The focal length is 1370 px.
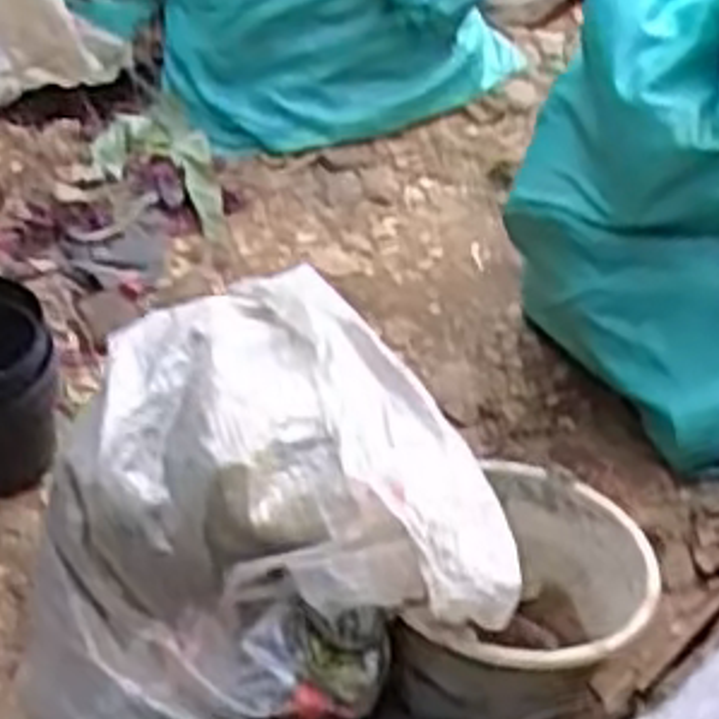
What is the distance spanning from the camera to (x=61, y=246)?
5.688 ft

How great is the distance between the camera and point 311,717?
109.3cm

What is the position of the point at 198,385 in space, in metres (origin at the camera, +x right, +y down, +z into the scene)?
(-0.141, 0.023, 1.203)

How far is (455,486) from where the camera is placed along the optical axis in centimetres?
108.0

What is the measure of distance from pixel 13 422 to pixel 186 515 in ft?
0.969

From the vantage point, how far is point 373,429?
115.2 cm

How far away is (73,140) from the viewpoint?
1.874 m

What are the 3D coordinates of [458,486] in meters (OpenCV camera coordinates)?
(0.078, 0.101, 1.081)

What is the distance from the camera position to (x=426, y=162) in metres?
1.810

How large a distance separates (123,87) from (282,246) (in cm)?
39.0

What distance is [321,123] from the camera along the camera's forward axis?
1922 mm

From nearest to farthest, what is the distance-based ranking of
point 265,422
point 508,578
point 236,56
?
point 508,578, point 265,422, point 236,56

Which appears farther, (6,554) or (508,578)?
(6,554)

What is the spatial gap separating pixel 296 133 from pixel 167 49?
0.837 ft

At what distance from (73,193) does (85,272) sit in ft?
0.554

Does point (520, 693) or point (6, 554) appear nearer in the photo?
point (520, 693)

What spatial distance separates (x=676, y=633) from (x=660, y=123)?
0.472 m

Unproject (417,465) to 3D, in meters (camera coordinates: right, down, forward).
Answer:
(0.047, 0.086, 1.107)

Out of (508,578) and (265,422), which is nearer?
(508,578)

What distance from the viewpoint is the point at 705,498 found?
140.1 centimetres

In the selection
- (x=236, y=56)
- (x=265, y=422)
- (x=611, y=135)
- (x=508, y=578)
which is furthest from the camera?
(x=236, y=56)

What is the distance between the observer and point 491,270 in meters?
1.701

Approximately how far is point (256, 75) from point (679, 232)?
828mm
